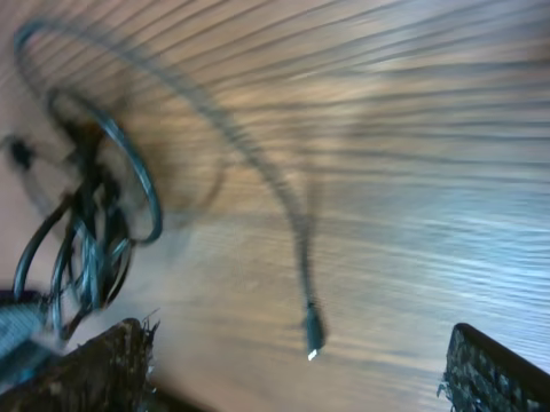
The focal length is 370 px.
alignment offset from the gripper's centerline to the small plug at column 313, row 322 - 0.6 centimetres to the right and 10.3 centimetres down
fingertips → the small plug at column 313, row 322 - 15.9 centimetres
